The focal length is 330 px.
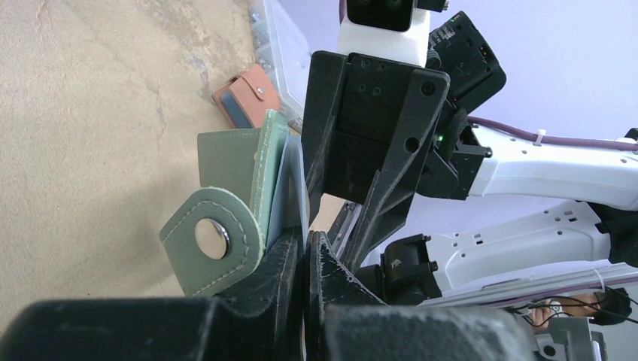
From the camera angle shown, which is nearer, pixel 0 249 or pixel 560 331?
pixel 0 249

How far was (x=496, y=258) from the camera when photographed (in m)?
0.400

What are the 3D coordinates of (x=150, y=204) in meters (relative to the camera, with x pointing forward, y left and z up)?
(0.244, 0.130, -0.017)

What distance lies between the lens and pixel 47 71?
202mm

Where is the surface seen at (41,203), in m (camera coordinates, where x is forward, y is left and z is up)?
(0.178, 0.156, -0.012)

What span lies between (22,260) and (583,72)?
0.790 m

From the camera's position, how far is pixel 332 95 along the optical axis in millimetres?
198

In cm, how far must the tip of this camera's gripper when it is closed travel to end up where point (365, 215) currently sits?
4.0

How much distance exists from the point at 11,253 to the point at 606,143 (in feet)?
1.569

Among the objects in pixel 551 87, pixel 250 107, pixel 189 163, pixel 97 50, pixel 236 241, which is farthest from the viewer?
pixel 551 87

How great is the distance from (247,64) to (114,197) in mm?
306

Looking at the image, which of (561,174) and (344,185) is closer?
(344,185)

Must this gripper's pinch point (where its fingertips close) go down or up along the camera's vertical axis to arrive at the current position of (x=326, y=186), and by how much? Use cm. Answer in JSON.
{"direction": "up", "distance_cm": 2.1}

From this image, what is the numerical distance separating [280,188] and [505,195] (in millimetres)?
676

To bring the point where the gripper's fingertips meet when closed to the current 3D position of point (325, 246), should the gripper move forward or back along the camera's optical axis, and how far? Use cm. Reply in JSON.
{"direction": "back", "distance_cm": 3.3}

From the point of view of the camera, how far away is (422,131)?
0.184 metres

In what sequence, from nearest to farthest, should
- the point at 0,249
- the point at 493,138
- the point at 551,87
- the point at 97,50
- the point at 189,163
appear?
1. the point at 0,249
2. the point at 97,50
3. the point at 189,163
4. the point at 493,138
5. the point at 551,87

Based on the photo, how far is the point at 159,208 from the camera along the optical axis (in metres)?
0.249

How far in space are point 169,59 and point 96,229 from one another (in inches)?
7.36

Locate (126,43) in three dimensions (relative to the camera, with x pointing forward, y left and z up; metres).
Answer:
(0.268, 0.165, 0.115)

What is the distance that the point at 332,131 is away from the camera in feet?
0.683

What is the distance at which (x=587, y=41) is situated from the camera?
569 mm

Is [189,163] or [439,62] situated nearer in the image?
[439,62]

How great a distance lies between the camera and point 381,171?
0.603 feet

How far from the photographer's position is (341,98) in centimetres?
20.6

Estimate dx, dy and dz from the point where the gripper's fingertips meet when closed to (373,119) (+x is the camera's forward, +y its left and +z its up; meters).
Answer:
(0.060, -0.040, 0.064)

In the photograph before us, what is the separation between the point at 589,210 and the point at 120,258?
0.467m
